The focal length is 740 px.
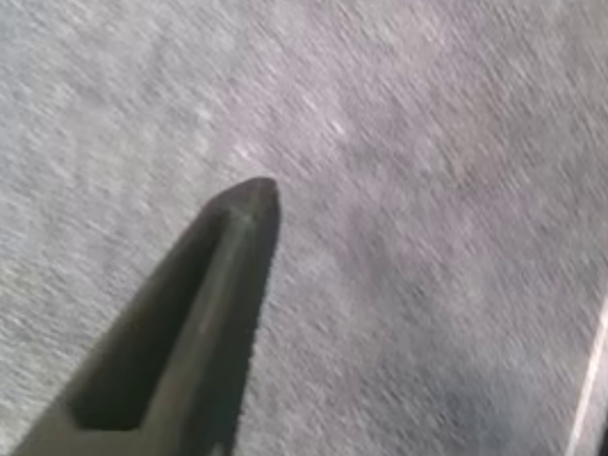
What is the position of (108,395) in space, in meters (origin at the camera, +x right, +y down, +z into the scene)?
(-0.022, 0.020, 0.090)

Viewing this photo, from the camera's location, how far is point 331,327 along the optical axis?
6.60 inches

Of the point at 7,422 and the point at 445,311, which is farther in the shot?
the point at 7,422

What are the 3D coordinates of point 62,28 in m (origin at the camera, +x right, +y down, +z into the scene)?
(-0.052, -0.044, 0.173)

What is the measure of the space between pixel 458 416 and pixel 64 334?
3.64 inches

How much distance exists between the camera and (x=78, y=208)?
0.177m

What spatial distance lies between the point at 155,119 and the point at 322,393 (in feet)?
0.234

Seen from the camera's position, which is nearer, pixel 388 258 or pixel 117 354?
pixel 117 354

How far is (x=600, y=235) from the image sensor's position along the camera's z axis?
0.151 metres

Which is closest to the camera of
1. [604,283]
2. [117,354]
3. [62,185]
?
[117,354]

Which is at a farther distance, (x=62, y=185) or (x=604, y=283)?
(x=62, y=185)

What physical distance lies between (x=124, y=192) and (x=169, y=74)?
0.093ft

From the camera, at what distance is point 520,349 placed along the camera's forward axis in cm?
15.7

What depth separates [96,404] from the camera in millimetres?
89

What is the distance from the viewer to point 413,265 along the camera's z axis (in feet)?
0.531

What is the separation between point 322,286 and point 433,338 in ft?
0.090

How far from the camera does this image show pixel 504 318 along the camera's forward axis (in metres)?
0.158

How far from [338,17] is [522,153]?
0.049 metres

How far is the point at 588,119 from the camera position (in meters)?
0.150

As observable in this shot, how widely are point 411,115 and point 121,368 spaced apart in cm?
8.9

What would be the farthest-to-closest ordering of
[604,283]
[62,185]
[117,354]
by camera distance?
[62,185]
[604,283]
[117,354]

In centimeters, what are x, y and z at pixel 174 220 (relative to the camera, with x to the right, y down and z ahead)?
(-2.8, -0.2, 17.1)

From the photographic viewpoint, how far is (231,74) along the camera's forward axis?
166mm
